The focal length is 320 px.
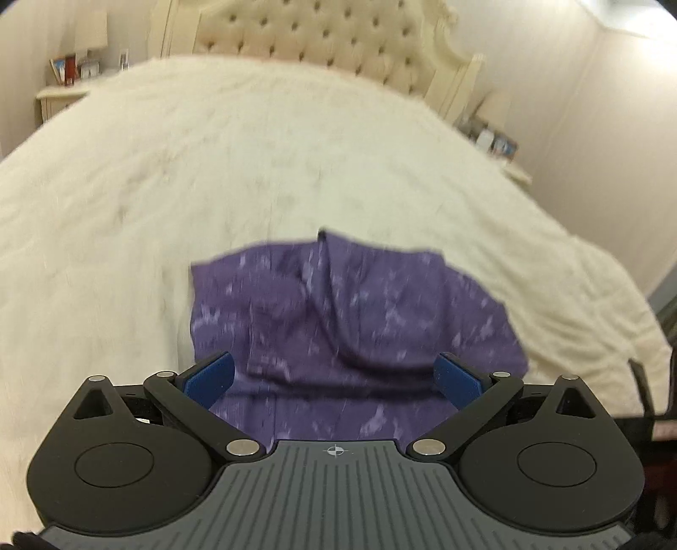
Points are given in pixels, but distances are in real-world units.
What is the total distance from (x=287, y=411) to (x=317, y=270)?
0.609 ft

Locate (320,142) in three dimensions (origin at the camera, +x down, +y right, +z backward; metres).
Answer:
(-0.364, -0.048, -0.758)

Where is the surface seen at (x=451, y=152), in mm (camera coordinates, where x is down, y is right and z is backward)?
(-481, 415, -1033)

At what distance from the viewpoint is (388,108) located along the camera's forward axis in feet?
3.790

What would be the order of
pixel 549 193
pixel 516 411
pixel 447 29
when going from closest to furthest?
pixel 516 411, pixel 447 29, pixel 549 193

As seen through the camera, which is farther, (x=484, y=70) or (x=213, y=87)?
(x=484, y=70)

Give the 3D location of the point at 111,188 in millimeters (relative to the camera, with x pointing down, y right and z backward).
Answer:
(-154, -366, -392)

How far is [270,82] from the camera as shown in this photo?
100.5 centimetres

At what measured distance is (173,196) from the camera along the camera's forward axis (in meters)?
0.432

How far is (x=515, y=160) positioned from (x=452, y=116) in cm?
57.6

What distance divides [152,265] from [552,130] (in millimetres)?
2358

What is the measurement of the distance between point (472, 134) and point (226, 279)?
1798 mm

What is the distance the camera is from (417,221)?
0.610 metres

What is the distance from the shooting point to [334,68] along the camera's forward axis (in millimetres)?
1289

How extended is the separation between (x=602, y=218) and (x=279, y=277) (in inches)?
79.75

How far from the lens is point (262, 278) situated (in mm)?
363

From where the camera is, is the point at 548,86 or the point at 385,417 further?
the point at 548,86

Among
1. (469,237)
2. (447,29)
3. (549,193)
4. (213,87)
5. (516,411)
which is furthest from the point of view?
(549,193)

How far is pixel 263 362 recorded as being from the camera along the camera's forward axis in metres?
0.282

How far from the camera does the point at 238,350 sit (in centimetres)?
28.6

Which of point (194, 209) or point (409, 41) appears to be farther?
point (409, 41)

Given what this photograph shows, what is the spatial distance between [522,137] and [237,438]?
2.242 metres

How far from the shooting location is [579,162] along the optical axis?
1478mm
